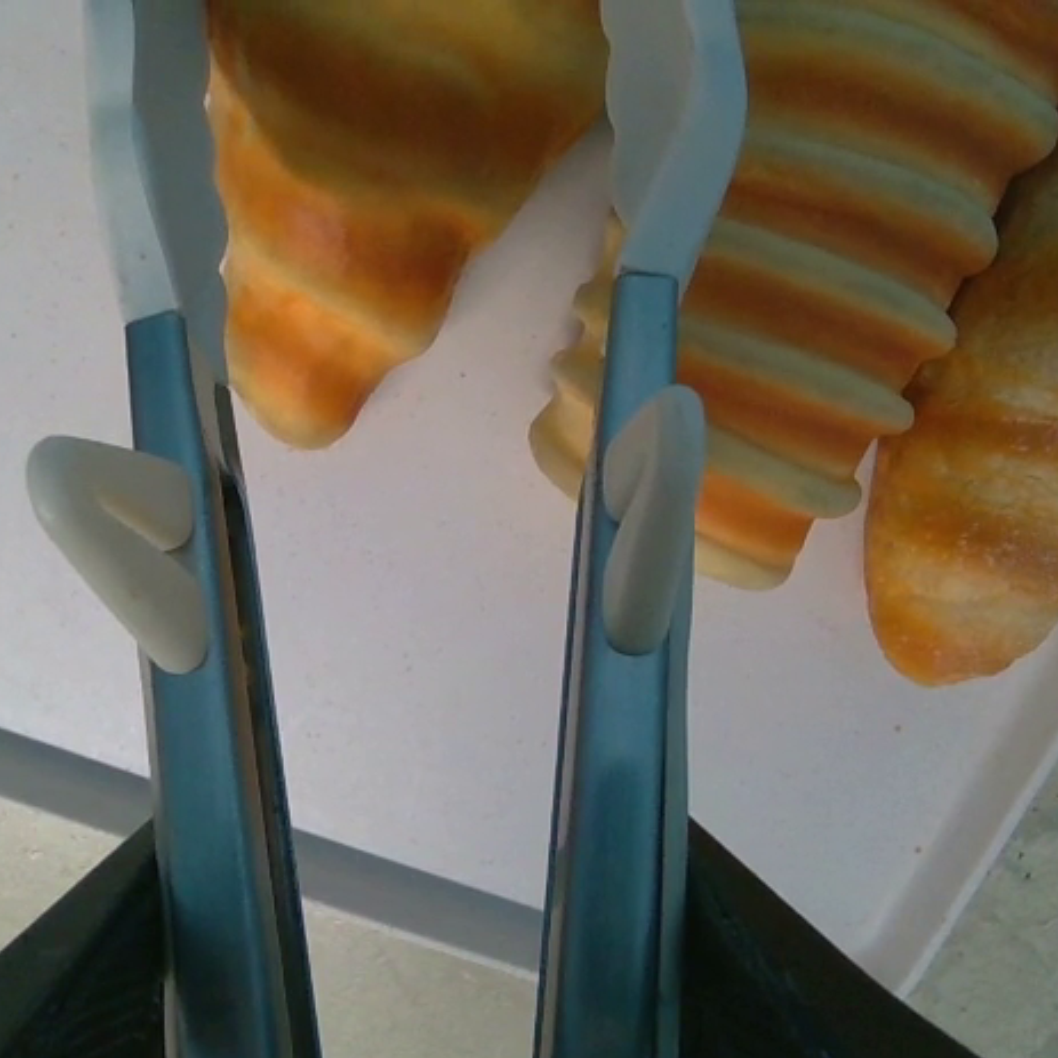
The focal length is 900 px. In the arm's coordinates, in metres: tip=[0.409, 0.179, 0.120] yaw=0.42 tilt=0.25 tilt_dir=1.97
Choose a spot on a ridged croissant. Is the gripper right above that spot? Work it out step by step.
Ridged croissant: at (999, 526)
Spot straight below the gripper: (415, 576)
Offset right in the picture ≈ 0.106 m
Offset up in the picture ≈ 0.018 m
Picture right, in the arm's axes = (cos(yaw), sin(yaw)) = (cos(0.42), sin(0.42)) = (0.913, 0.408)
Picture up, in the arm's axes = (-sin(yaw), cos(yaw)) = (-0.408, 0.913)
Move = offset right × picture right + offset up × picture up = 0.106 × (0.913, 0.408) + 0.018 × (-0.408, 0.913) = (0.089, 0.060) m
New position = tip + move = (0.409, 0.179) + (0.089, 0.060) = (0.498, 0.239) m
Distance to move = √(0.089² + 0.060²) = 0.107 m
Lined up (within 0.02 m)? 0.107 ≥ 0.02, so no
